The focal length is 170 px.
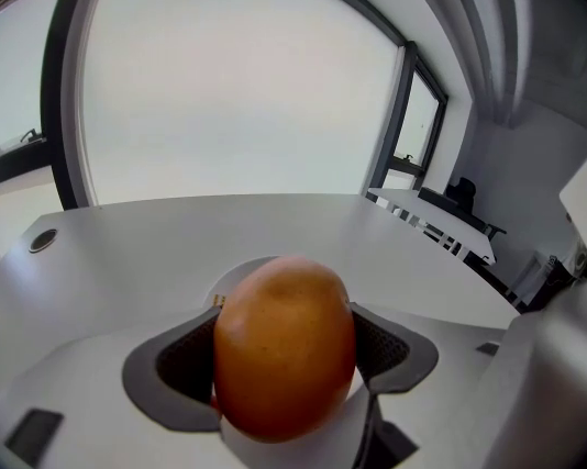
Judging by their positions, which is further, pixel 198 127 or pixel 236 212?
pixel 198 127

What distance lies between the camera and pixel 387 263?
10.68 inches

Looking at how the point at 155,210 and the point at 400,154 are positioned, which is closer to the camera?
the point at 155,210

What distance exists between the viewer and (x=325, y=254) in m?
0.26

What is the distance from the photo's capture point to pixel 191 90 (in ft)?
1.33

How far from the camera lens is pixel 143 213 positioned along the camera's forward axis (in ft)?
0.81

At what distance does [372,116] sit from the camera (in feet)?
2.79

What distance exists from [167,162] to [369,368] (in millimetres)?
756

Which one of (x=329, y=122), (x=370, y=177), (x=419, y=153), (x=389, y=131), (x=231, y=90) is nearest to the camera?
(x=231, y=90)

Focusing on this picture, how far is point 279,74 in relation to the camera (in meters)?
0.51

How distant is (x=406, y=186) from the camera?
1.47 metres

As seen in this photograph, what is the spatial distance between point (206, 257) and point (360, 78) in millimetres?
1108

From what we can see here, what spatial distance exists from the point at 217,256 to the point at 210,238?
0.04m

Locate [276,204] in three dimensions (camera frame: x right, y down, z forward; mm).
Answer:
(-39, -68, 374)

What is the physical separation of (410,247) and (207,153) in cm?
73.5

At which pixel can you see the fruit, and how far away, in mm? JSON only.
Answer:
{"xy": [286, 347], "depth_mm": 56}

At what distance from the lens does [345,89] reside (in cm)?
67.3

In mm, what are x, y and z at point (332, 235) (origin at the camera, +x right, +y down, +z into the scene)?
(74, 2, 311)
